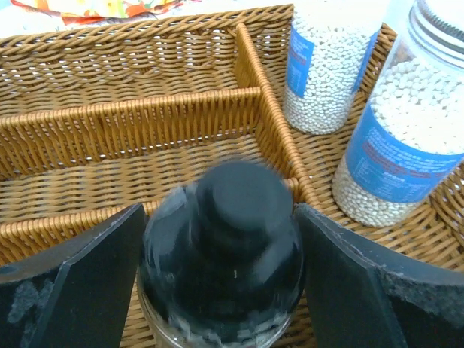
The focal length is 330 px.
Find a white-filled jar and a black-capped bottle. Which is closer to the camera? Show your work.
White-filled jar: at (458, 68), depth ≈ 12.5 cm
Black-capped bottle: at (221, 276), depth ≈ 10.1 cm
Comparison: 10.1 < 12.5
Closer to the camera: black-capped bottle
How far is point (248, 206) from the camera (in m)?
0.09
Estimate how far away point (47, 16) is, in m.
0.41
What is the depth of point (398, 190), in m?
0.19
